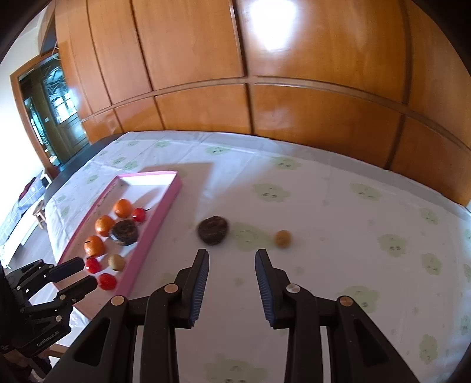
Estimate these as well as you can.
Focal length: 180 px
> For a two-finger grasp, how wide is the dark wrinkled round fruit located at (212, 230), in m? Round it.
The dark wrinkled round fruit located at (212, 230): about 0.05 m.
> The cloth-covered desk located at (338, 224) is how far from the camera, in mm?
The camera is 244 mm from the cloth-covered desk located at (338, 224).
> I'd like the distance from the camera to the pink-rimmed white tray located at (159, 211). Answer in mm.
I'd estimate 277 mm.
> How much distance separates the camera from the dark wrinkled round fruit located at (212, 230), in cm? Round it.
About 24 cm.
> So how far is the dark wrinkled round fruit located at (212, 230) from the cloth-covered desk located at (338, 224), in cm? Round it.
About 19 cm.
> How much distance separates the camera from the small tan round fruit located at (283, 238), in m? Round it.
Around 0.23 m.
